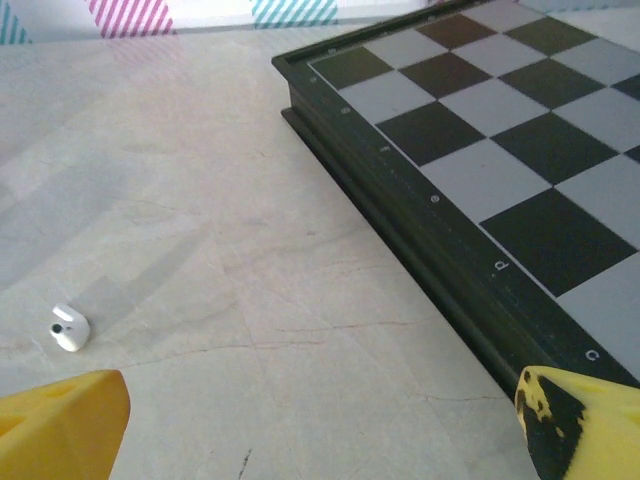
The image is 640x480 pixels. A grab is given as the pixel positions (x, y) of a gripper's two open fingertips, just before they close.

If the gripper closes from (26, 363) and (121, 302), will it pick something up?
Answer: Yes

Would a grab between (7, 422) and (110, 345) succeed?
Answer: No

